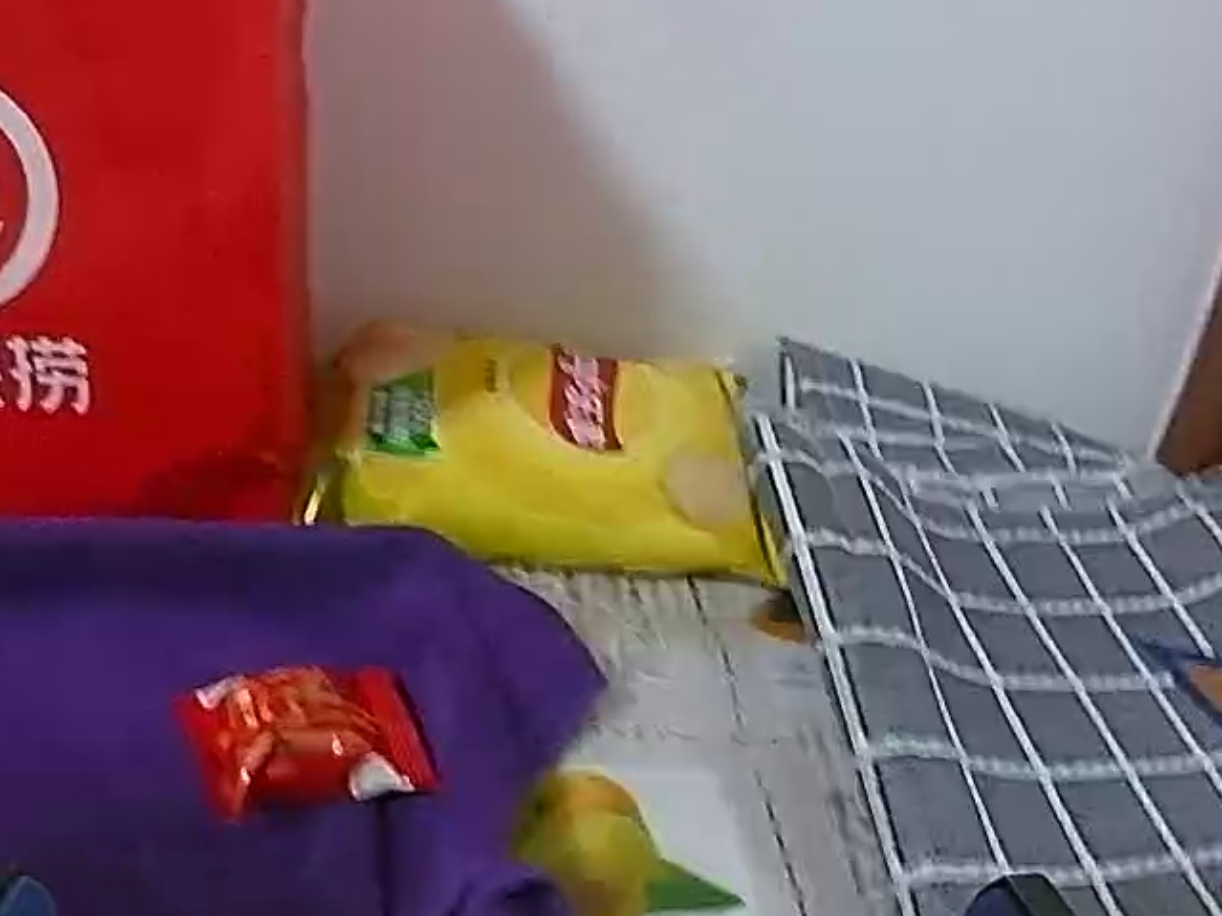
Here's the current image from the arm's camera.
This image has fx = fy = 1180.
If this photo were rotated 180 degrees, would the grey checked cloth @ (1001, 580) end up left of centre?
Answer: yes
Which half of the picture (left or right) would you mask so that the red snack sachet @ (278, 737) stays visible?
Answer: right
